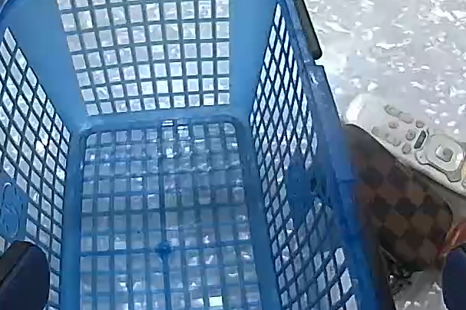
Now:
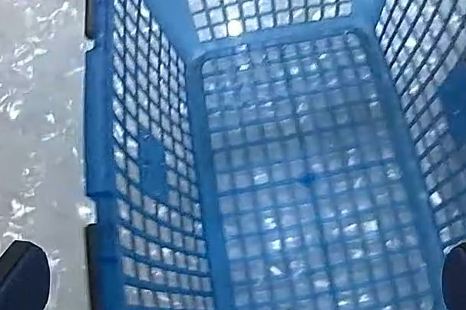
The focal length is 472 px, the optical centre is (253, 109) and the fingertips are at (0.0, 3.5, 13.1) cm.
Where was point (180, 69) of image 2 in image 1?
[64, 137]
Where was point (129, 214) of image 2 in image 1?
out of view
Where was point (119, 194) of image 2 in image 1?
out of view
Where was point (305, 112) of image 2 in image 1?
[172, 190]
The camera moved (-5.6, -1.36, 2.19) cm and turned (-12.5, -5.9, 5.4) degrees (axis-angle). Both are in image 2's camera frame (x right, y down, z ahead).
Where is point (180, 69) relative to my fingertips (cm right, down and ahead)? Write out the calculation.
Match in image 1: (64, 137)
Lens distortion: too large to triangulate
Depth ≈ 31.6 cm
Right of the camera = (x - centre x) * depth / focal length = (180 - 253) * 31.6 / 472 = -4.9 cm
Down from the camera = (y - centre y) * depth / focal length = (69 - 109) * 31.6 / 472 = -2.7 cm
Offset = (right, down, depth) - fingertips = (-4.9, -2.7, 31.6) - (0.0, 3.5, 13.1) = (-4.9, -6.2, 18.5) cm
If I closed now, would that point be between the fingertips? no
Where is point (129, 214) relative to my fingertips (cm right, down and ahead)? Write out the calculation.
Match in image 1: out of view, so can't triangulate
Depth ≈ 18.1 cm
Right of the camera ≈ -5.0 cm
Down from the camera ≈ 4.2 cm
Offset = (right, down, depth) - fingertips = (-5.0, 4.2, 18.1) - (0.0, 3.5, 13.1) = (-5.0, 0.7, 5.0) cm
If I closed now, would that point be between the fingertips? no
